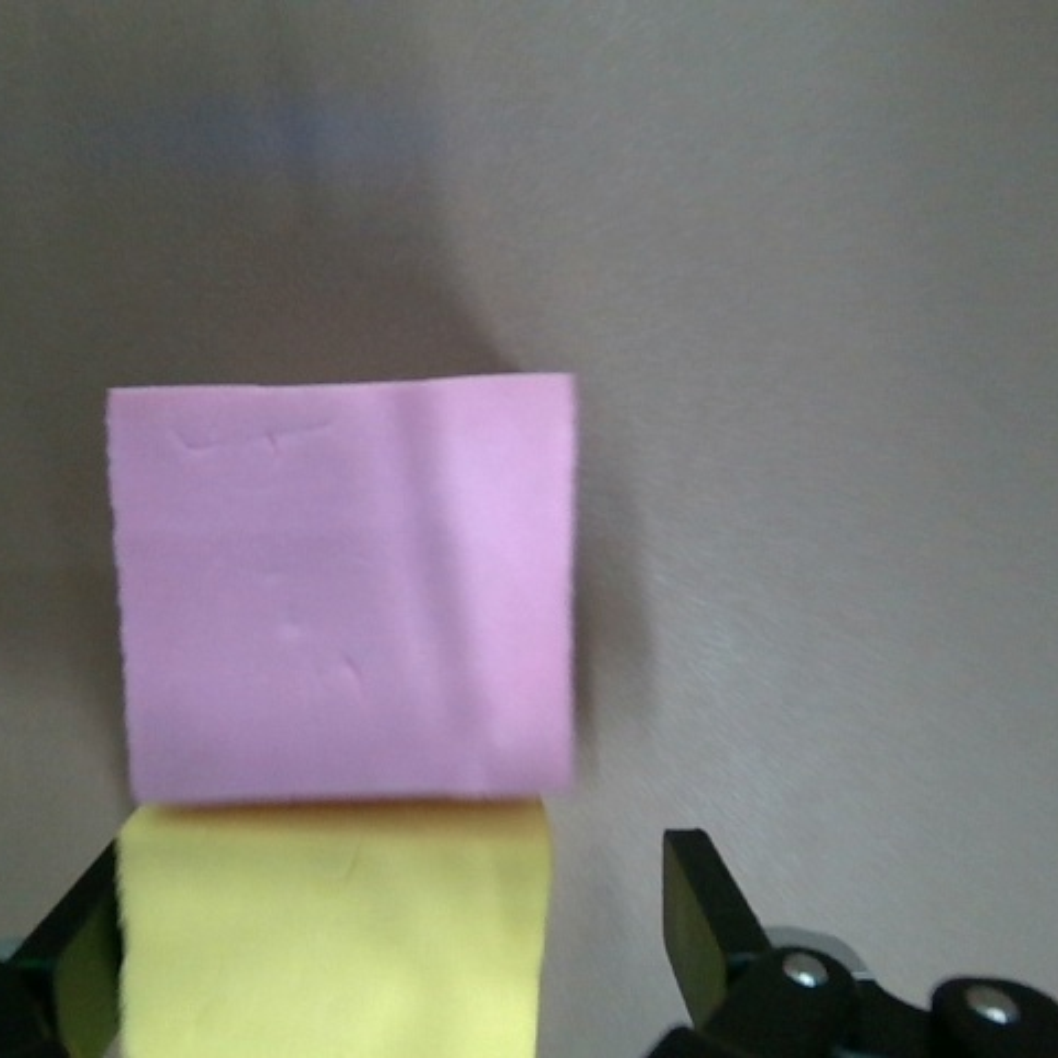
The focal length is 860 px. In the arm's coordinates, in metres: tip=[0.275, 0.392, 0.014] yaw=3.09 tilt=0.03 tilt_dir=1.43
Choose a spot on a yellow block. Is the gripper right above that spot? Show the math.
Yellow block: pixel (333, 926)
Going straight down, the gripper lands at: (414, 842)
Error right in the picture ≈ -0.008 m
Error up in the picture ≈ 0.009 m (as if seen from straight overhead; perspective puts the point's pixel below the landing spot)
Picture right, in the arm's axes = (cos(yaw), sin(yaw)) = (cos(3.09), sin(3.09)) = (-0.999, 0.052)
Picture up, in the arm's axes = (-sin(yaw), cos(yaw)) = (-0.052, -0.999)
Move = error right * picture right + error up * picture up = -0.008 * (-0.999, 0.052) + 0.009 * (-0.052, -0.999) = (0.008, -0.009) m
New position = tip + move = (0.275, 0.392) + (0.008, -0.009) = (0.283, 0.383) m
Length of the move = sqrt(0.008^2 + (-0.009)^2) = 0.012 m
Lined up (within 0.02 m)? 0.012 < 0.02, so yes
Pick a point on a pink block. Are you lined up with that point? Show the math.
Pink block: pixel (344, 585)
Going straight down, the gripper lands at: (414, 842)
Error right in the picture ≈ -0.005 m
Error up in the picture ≈ 0.059 m
Picture right, in the arm's axes = (cos(yaw), sin(yaw)) = (cos(3.09), sin(3.09)) = (-0.999, 0.052)
Picture up, in the arm's axes = (-sin(yaw), cos(yaw)) = (-0.052, -0.999)
Move = error right * picture right + error up * picture up = -0.005 * (-0.999, 0.052) + 0.059 * (-0.052, -0.999) = (0.002, -0.059) m
New position = tip + move = (0.275, 0.392) + (0.002, -0.059) = (0.277, 0.333) m
Length of the move = sqrt(0.002^2 + (-0.059)^2) = 0.059 m
Lined up (within 0.02 m)? 0.059 >= 0.02, so no
